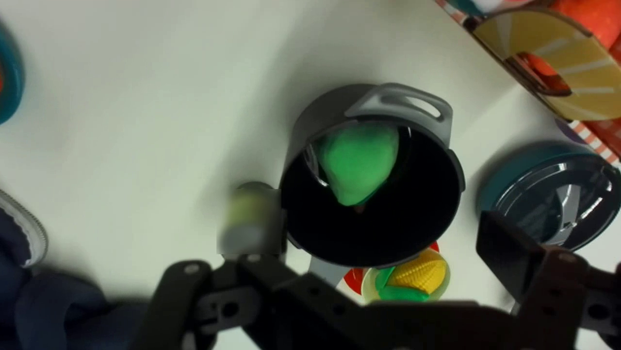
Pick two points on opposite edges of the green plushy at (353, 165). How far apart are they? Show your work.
Actual span ≈ 5.1 cm
Opposite edges: (327, 177), (398, 145)
Span in the image = √((398 − 327)² + (177 − 145)²) = 78 px
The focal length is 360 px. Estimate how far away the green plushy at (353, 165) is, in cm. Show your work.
Depth = focal length × actual span ÷ span in the image = 360 × 5.1 ÷ 78 = 23.5 cm
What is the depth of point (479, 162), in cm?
30.6
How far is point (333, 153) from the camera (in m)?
0.219
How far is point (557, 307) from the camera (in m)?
0.086
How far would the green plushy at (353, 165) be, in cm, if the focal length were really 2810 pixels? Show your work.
Depth = focal length × actual span ÷ span in the image = 2810 × 5.1 ÷ 78 = 183.7 cm
